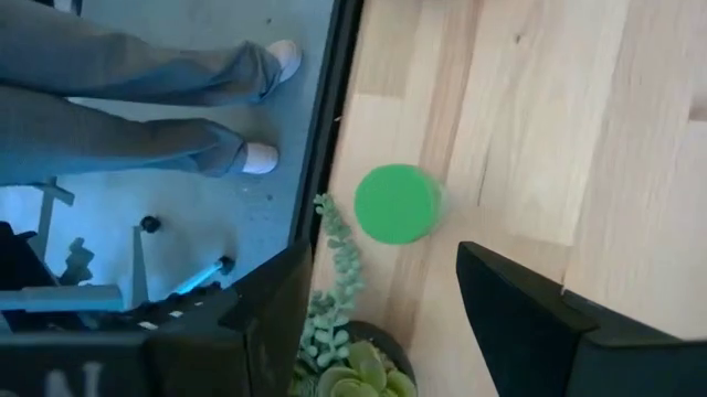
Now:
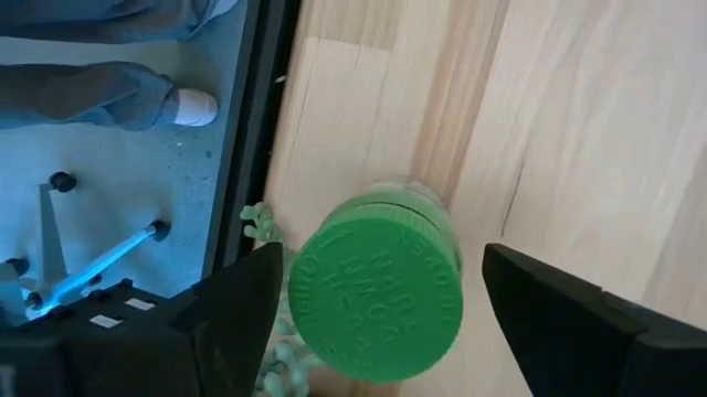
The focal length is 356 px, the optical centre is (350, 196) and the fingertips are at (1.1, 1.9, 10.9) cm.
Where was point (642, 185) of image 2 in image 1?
[562, 168]
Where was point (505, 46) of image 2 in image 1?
[470, 92]
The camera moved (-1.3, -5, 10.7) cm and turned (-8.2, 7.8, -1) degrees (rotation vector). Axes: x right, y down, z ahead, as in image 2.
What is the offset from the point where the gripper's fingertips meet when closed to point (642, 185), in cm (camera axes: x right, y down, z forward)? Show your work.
In image 1: (562, 168)
Lens distortion: small
Corrected for the turn = (562, 168) rotated by (8.2, -7.8, 1) degrees = (505, 123)
Shift in x = 505 − 642 = -137 px
Pixels from centre = 505 − 350 = 155 px
Depth = (focal length × move right − pixels from centre × move ahead) / shift = (356 × (-1.3) − 155 × 10.7) / (-137) = (-462.8 − 1658.5) / (-137) = -2121.3 / (-137) = 15.5 cm
Right of the camera ≈ 12.9 cm
Down from the camera ≈ -0.5 cm
From the fingertips = (right, down, depth) − fingertips = (12.9, -0.5, 15.5) − (1.1, 1.9, 10.9) = (11.8, -2.4, 4.6) cm
Between the fingers? no
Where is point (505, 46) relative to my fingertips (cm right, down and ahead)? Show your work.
In image 1: (470, 92)
Lens distortion: small
Corrected for the turn = (470, 92) rotated by (8.2, -7.8, 1) degrees = (425, 41)
Shift in x = 425 − 505 = -80 px
Pixels from centre = 425 − 350 = 75 px
Depth = (focal length × move right − pixels from centre × move ahead) / shift = (356 × (-1.3) − 75 × 10.7) / (-80) = (-462.8 − 802.5) / (-80) = -1265.3 / (-80) = 15.8 cm
Right of the camera ≈ 7.0 cm
Down from the camera ≈ -6.8 cm
From the fingertips = (right, down, depth) − fingertips = (7.0, -6.8, 15.8) − (1.1, 1.9, 10.9) = (5.9, -8.7, 4.9) cm
Between the fingers? no
